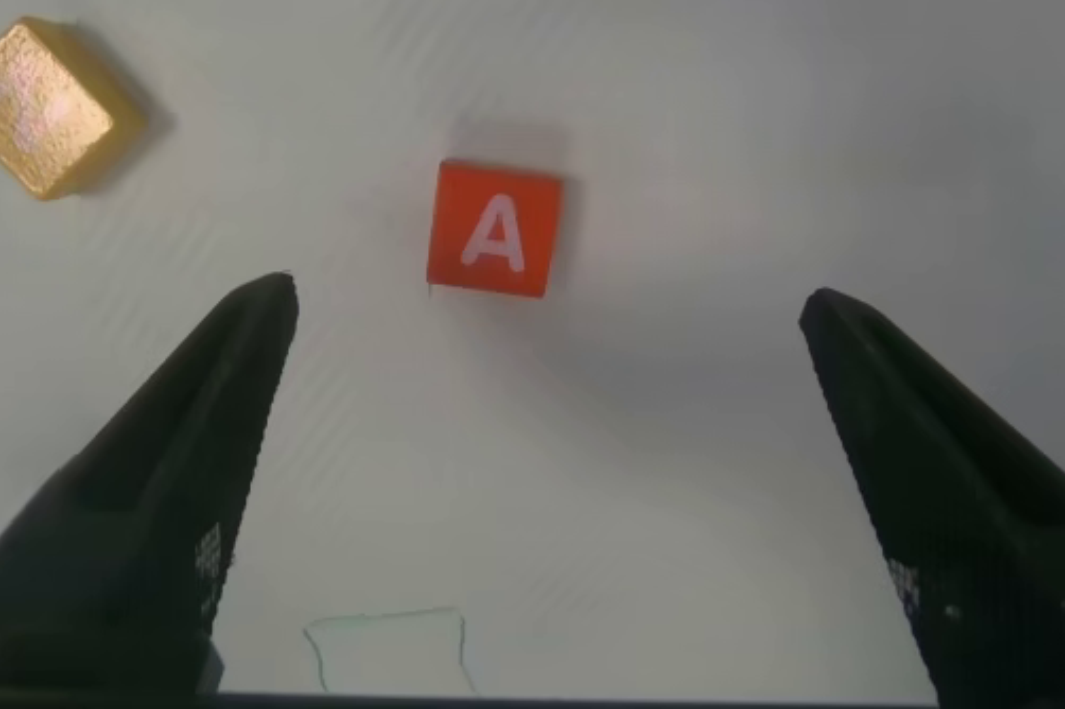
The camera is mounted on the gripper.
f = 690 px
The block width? 3.0cm
